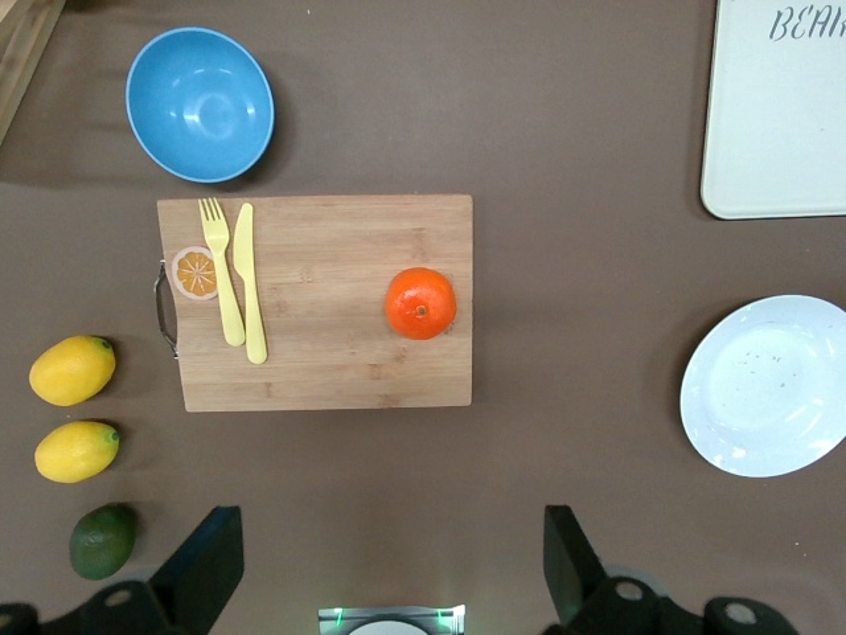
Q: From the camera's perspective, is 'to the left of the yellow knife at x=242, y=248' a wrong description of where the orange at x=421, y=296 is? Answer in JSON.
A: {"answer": "yes"}
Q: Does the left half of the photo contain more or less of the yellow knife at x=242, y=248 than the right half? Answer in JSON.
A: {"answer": "more"}
